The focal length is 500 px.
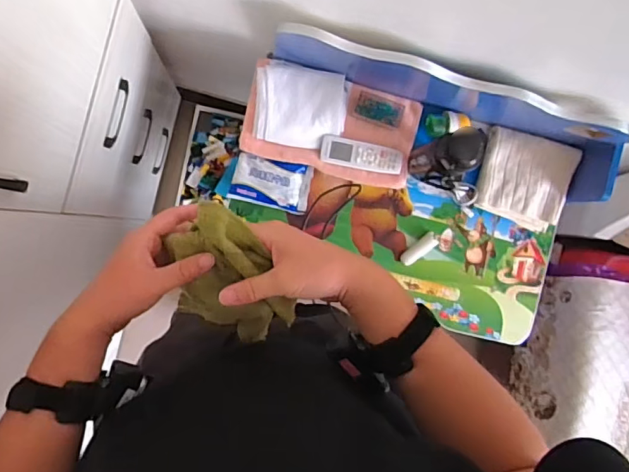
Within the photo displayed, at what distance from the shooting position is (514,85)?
76.8 centimetres

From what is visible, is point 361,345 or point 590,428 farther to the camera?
point 590,428

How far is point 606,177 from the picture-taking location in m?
0.884

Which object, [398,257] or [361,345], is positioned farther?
[398,257]

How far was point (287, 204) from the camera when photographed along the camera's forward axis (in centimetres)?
95.3

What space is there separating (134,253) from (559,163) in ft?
2.777

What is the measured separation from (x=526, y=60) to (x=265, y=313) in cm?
55.0

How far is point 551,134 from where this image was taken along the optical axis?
92.9cm

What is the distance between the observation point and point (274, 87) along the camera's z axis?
0.898 meters

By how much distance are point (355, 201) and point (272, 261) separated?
1.742ft

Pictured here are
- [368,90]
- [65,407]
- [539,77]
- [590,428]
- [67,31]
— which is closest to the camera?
[65,407]

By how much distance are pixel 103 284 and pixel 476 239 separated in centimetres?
74.5

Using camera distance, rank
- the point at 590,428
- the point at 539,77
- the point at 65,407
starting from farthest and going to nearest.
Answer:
the point at 590,428, the point at 539,77, the point at 65,407

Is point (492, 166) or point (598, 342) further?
point (598, 342)

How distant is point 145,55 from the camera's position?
946mm

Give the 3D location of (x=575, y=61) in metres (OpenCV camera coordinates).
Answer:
(0.405, -0.270, 0.752)

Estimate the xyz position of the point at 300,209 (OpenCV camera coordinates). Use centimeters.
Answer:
(-2.6, -5.1, 95.7)

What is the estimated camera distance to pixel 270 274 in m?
0.454

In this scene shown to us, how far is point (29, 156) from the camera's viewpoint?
625mm

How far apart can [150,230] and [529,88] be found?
0.621 m

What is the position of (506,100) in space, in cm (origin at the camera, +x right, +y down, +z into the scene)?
(36.3, -25.4, 92.0)

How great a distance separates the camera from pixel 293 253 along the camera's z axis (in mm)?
452

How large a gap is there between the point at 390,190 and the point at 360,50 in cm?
30.8
